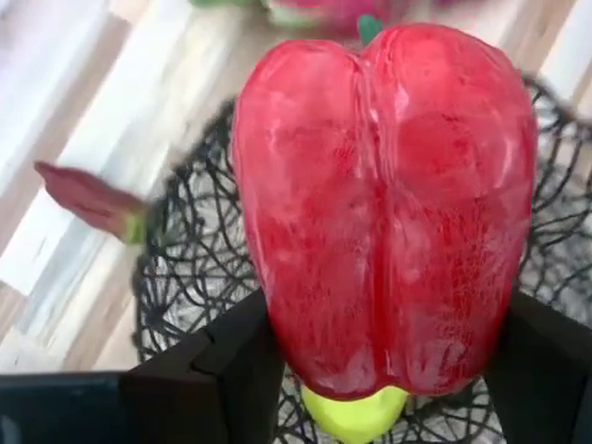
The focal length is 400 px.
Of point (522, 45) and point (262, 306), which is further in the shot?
point (522, 45)

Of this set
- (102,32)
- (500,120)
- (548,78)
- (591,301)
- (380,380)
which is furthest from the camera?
(102,32)

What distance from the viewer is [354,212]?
0.245 feet

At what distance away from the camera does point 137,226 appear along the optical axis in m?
0.34

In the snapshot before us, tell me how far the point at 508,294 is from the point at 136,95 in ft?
1.29

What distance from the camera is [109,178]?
390 mm

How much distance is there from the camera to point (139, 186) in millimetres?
383

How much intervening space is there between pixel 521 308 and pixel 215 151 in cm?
21.8

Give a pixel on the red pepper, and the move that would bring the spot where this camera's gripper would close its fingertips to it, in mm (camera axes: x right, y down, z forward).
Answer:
(390,199), offset (-4, -24, -33)

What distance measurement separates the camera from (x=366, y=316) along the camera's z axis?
0.267ft

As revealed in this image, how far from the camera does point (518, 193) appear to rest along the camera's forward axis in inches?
2.77

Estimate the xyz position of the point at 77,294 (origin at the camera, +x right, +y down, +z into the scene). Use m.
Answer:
(-0.198, 0.066, 0.385)

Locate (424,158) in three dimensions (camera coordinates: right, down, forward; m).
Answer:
(0.023, -0.011, 0.070)

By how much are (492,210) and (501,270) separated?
0.046 ft

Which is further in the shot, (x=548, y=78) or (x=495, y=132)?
(x=548, y=78)

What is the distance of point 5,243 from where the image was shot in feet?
1.32

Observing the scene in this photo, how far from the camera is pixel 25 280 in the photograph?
395 mm
